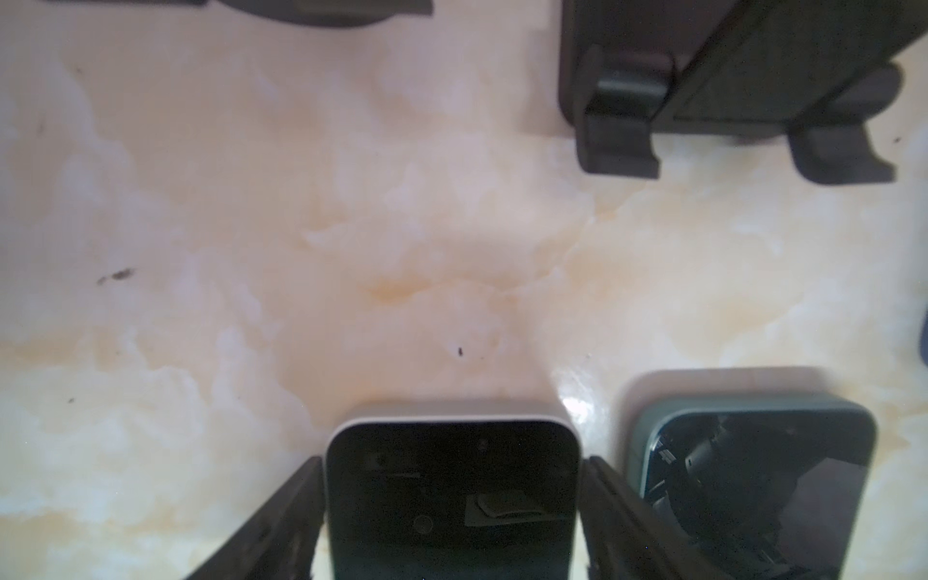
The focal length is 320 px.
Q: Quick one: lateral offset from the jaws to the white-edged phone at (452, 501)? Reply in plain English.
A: About 1 mm to the right, I think.
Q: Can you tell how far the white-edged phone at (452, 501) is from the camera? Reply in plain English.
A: Looks like 93 mm.
